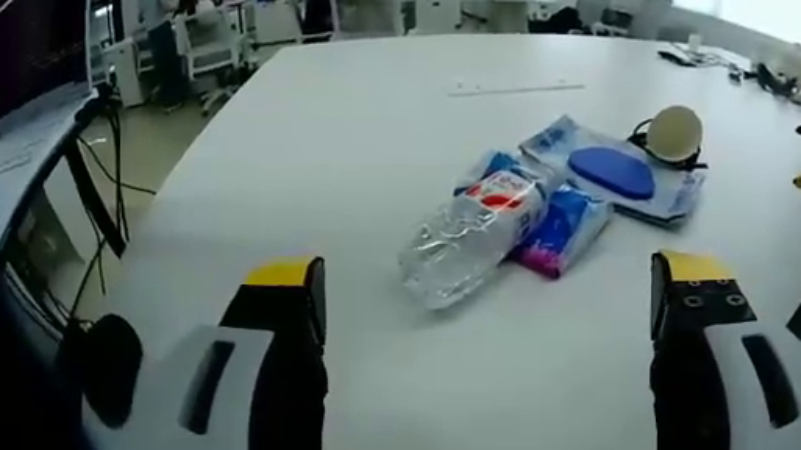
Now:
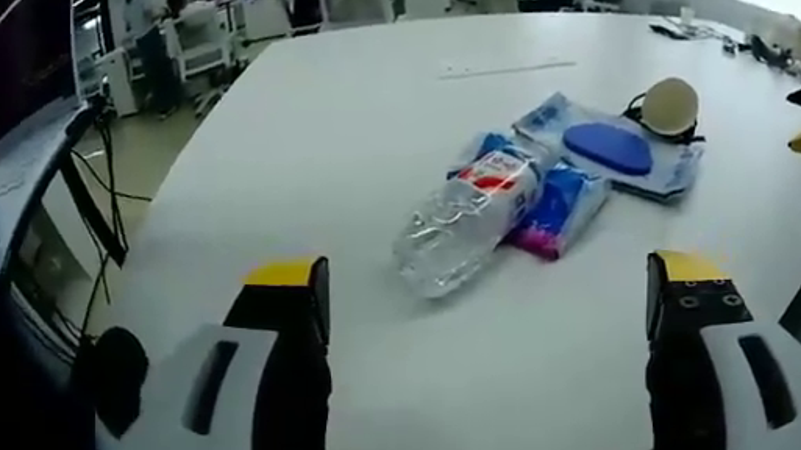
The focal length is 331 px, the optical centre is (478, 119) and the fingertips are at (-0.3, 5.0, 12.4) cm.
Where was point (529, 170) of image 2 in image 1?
[535, 190]
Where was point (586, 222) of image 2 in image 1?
[588, 243]
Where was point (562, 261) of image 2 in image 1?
[564, 280]
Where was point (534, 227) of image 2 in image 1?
[537, 245]
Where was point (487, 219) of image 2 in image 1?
[493, 236]
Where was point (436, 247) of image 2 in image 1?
[441, 260]
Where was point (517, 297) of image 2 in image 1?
[519, 313]
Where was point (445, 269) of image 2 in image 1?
[449, 282]
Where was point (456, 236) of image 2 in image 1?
[462, 250]
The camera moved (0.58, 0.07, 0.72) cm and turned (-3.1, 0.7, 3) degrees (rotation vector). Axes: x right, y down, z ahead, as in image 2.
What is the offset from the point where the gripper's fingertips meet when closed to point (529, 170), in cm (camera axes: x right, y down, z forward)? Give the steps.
Match in image 1: (535, 190)
Lens distortion: small
With the camera's turn undone = (535, 190) rotated by (3.1, -0.7, -3) degrees = (533, 168)
Shift in x = 533 - 529 = 4 px, too small to triangulate
Depth by eye ~ 25.3 cm
Right of the camera = (x - centre x) * depth / focal length = (529 - 478) * 25.3 / 331 = 3.9 cm
Down from the camera = (y - centre y) * depth / focal length = (170 - 119) * 25.3 / 331 = 3.9 cm
Offset = (right, down, depth) - fingertips = (3.9, 3.9, 25.3) - (-0.3, 5.0, 12.4) = (4.2, -1.1, 12.9) cm
If I closed now, would that point be between the fingertips? no
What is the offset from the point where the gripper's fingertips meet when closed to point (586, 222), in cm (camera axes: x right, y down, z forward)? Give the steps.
Match in image 1: (588, 243)
Lens distortion: small
With the camera's turn undone = (588, 243) rotated by (3.1, -0.7, -3) degrees = (587, 217)
Shift in y = 217 - 222 = -5 px, too small to triangulate
Depth by eye ~ 26.0 cm
Right of the camera ~ 9.1 cm
Down from the camera ~ 8.7 cm
Offset = (right, down, depth) - fingertips = (9.1, 8.7, 26.0) - (-0.3, 5.0, 12.4) = (9.4, 3.7, 13.6) cm
If I closed now, would that point be between the fingertips? no
